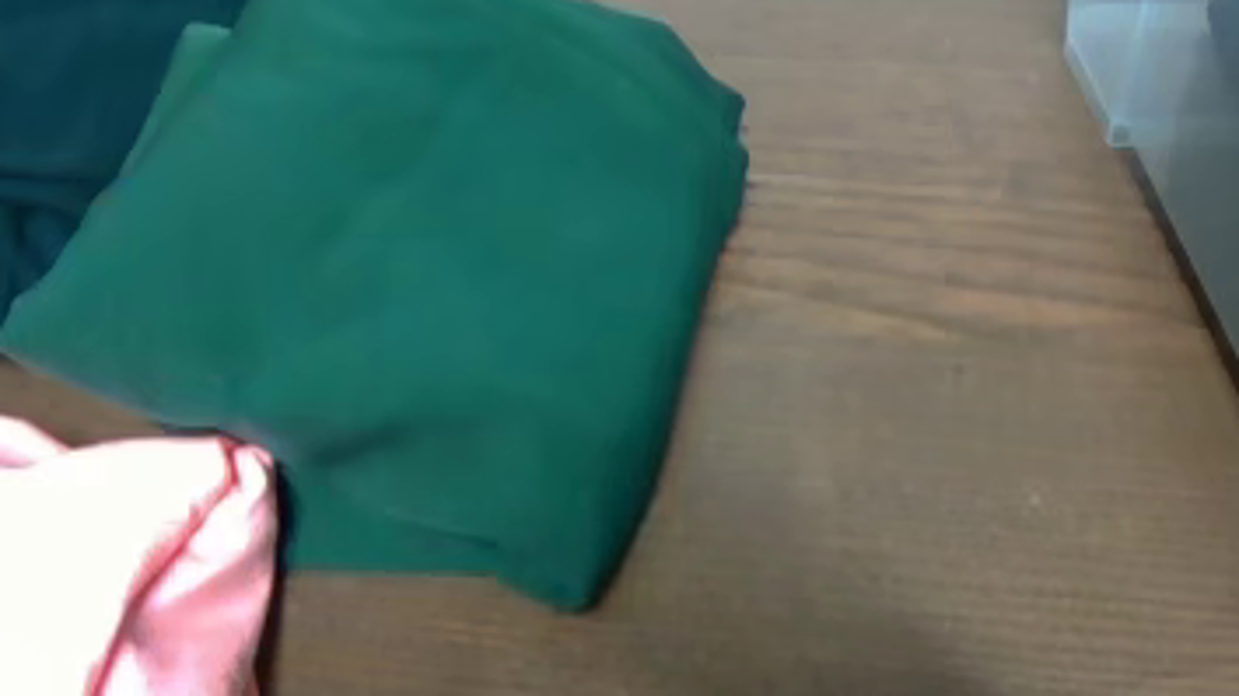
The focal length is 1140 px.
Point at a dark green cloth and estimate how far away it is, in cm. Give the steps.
Location: (383, 271)
Edges: (130, 164), (680, 370)
Size in the image = √((680 - 130)² + (370 - 164)²) = 587 px
Actual size ≈ 12.4 cm
Distance = focal length × actual size / size in the image = 1140 × 12.4 / 587 = 24.1 cm
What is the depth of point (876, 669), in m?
0.24
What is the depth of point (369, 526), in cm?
25.6
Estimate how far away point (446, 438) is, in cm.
24.0
